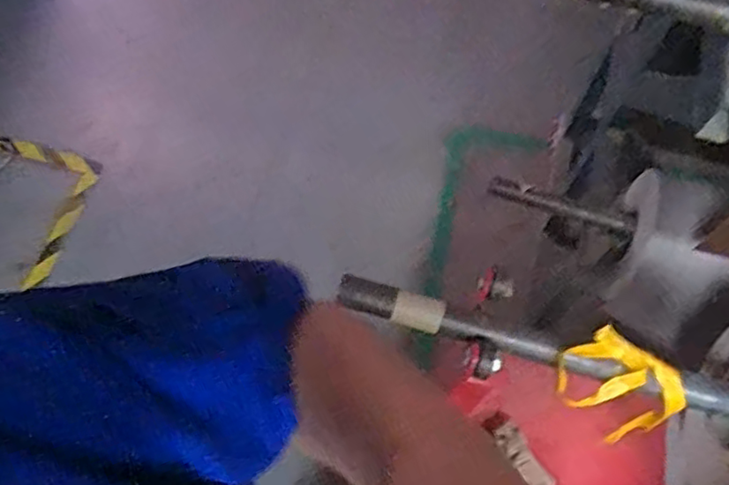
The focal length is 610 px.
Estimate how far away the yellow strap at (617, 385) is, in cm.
59.6
